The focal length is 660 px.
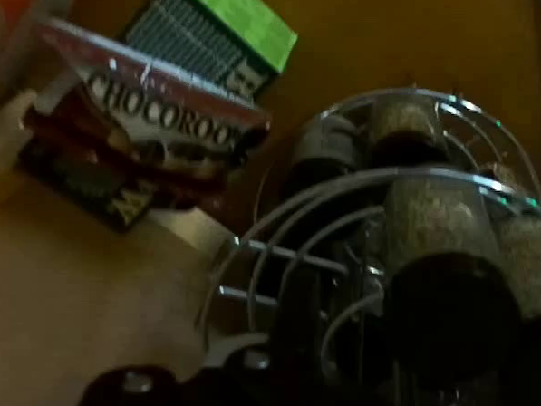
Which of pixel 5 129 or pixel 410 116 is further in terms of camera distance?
pixel 5 129

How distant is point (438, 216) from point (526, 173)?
23.2cm

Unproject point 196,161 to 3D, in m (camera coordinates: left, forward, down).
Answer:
(0.035, 0.337, -0.020)

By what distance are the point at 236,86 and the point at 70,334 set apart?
0.467 ft

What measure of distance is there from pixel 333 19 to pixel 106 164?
159mm

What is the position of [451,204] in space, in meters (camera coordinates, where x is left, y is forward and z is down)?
(-0.063, 0.226, 0.000)

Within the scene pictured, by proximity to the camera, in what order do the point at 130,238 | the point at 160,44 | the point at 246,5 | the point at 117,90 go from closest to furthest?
the point at 117,90 < the point at 160,44 < the point at 246,5 < the point at 130,238

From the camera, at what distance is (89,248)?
1.231 feet

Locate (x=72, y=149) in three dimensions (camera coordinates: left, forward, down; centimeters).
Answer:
(9.6, 34.7, -2.6)

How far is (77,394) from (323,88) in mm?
225

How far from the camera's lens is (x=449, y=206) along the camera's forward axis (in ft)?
0.738

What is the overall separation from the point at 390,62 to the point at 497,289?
0.241m

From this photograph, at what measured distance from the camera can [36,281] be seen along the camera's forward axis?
1.109 ft

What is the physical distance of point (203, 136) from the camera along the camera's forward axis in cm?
31.6

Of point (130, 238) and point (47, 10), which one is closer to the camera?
point (47, 10)

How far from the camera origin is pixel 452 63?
40.0 cm

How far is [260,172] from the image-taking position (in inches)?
17.64

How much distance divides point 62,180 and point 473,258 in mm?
254

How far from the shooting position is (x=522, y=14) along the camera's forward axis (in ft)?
1.249

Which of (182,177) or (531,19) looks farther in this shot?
(531,19)

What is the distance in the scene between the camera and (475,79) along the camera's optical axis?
15.81 inches

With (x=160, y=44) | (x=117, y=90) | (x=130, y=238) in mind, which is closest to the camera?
(x=117, y=90)

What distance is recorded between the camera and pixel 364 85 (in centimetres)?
41.5
